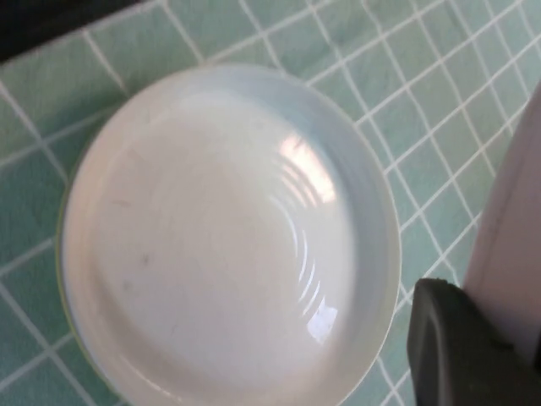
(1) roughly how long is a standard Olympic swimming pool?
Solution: An Olympic pool is 50 meters long.
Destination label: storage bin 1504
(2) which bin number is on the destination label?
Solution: bin 1504
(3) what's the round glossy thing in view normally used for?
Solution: serving or holding food
(4) What's the camera depth reading for the point at (526,76)?
Solution: About 44.6 cm.
(5) Is the white plate @ (228,237) less than 50 cm out from the lens? Yes or no?
Solution: Yes.
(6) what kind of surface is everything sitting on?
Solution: green surface with a white grid pattern
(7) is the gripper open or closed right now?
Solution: Can't tell, only part of what may be the gripper is visible at the right edge.
